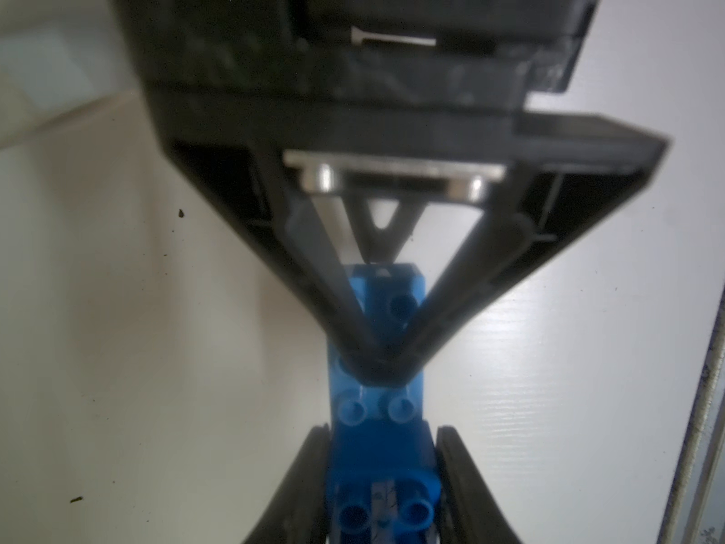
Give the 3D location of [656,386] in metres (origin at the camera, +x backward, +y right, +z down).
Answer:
(-0.183, 0.190, 0.069)

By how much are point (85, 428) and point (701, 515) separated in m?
0.42

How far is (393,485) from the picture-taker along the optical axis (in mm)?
75

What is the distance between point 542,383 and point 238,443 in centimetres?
19.0

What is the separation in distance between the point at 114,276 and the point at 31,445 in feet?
0.38

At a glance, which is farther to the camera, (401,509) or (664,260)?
(664,260)

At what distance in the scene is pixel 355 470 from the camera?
75 millimetres

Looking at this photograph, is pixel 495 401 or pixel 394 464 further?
pixel 495 401

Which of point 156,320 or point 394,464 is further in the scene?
point 156,320

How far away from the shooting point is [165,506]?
20.2 cm

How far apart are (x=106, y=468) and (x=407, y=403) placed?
0.21 metres

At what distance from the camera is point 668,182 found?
0.504 feet

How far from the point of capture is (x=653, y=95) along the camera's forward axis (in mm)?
144

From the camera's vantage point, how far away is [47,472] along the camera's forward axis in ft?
0.64

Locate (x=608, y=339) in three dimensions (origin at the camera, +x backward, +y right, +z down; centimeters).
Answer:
(-17.5, 15.1, 3.9)

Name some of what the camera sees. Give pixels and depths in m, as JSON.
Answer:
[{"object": "dark blue brick", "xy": [384, 471], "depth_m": 0.075}]

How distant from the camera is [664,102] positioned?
0.14 meters

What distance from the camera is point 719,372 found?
0.586 feet
